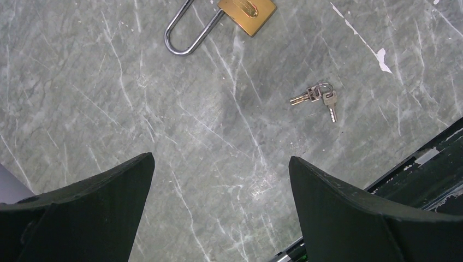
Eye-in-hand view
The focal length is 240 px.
Q: which direction does the small silver key at column 330, row 97 need to be dragged to reach the brass padlock at column 249, row 12, right or left?
A: Left.
Q: quick one: in the image, would the brass padlock at column 249, row 12 go down or up to get to the small silver key at column 330, row 97?
A: Down.
Q: In the direction the gripper is pointing, would moving 20 cm leave the fingertips short of the small silver key at column 330, row 97?
A: Nope.
